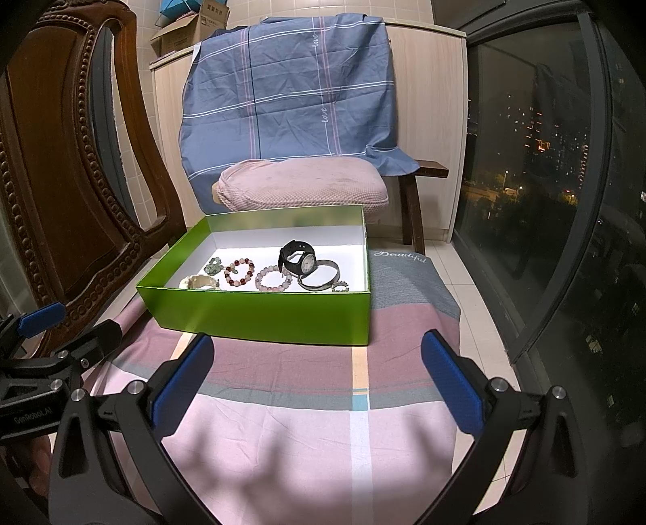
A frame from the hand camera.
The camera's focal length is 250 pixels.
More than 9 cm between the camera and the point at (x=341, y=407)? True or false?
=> true
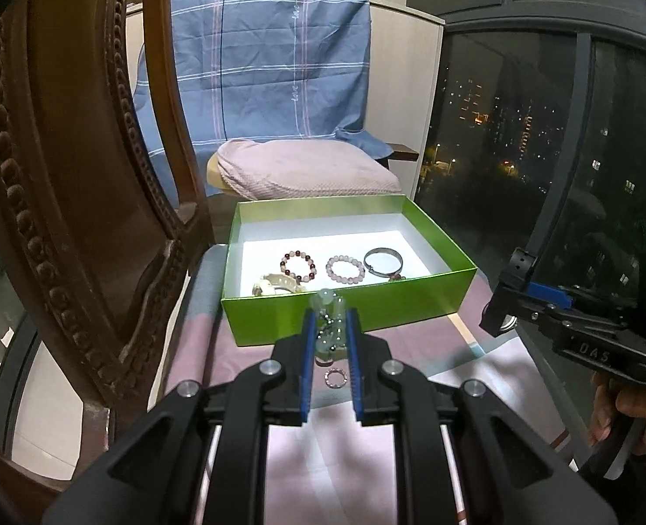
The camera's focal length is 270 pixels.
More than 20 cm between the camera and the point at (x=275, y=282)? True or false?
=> true
